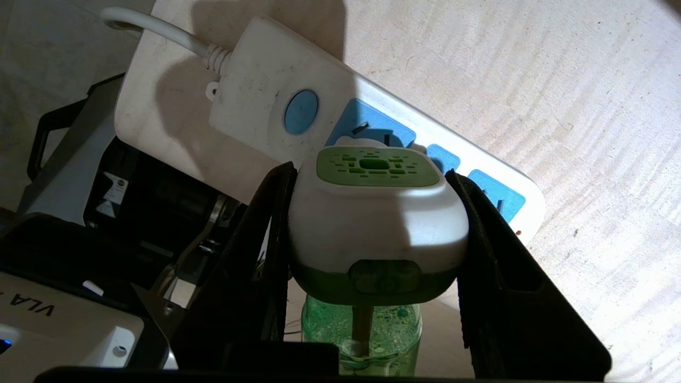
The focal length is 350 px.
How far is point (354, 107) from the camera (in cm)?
16.3
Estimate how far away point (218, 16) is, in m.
0.166
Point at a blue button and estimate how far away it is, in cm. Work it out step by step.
Position in the image: (301, 111)
Opposite edges: (295, 134), (306, 89)
Span in pixels = sqrt((306 - 295)**2 + (134 - 89)**2) = 46 px
True span ~ 2.1 cm
Distance = focal length * true span / span in pixels = 350 * 2.1 / 46 = 16.0 cm
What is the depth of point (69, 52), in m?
0.846
